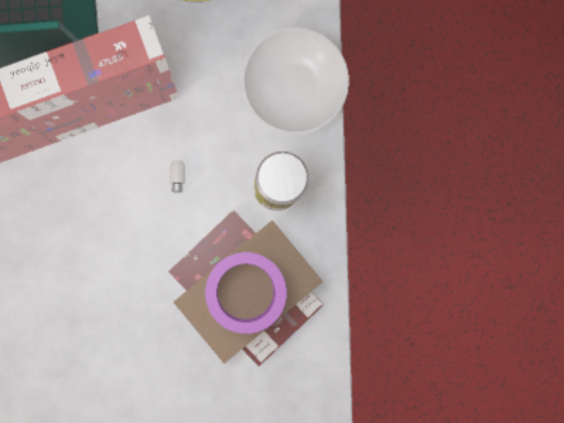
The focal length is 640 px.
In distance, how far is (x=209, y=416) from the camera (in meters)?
0.88

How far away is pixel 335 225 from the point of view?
91.4 centimetres

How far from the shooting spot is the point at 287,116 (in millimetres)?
913

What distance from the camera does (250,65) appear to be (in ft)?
2.94

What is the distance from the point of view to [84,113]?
2.668 feet

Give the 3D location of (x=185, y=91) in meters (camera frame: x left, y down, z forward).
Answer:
(0.137, -0.170, 0.912)

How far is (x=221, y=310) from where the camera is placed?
0.81 meters

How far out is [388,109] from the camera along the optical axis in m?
1.67

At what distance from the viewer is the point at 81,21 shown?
2.942ft

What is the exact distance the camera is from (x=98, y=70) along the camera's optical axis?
72.1 centimetres

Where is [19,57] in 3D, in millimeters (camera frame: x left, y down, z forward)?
(329, -193, 797)
